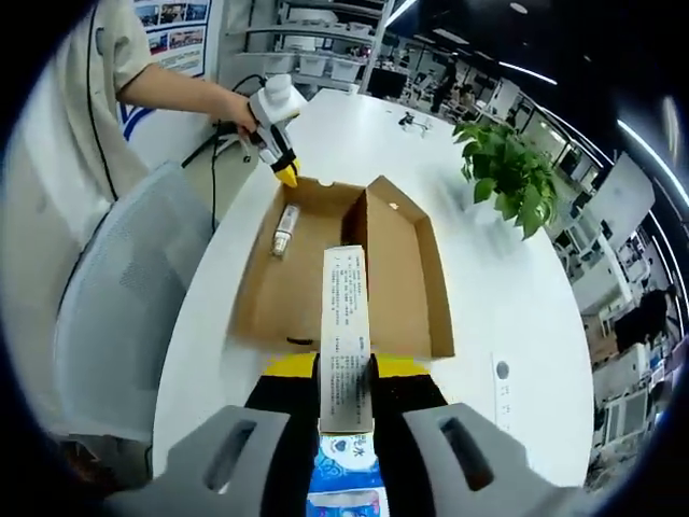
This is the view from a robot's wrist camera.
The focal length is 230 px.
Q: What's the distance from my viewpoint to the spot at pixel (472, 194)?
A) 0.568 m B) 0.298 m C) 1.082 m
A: A)
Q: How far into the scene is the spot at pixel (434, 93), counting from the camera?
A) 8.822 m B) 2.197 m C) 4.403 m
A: C)
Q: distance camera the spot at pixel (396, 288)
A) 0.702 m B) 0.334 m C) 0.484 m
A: B)
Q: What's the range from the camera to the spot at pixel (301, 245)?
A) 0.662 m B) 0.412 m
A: B)
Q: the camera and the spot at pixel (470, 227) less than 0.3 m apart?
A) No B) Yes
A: A)
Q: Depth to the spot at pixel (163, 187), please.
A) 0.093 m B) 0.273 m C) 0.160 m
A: B)
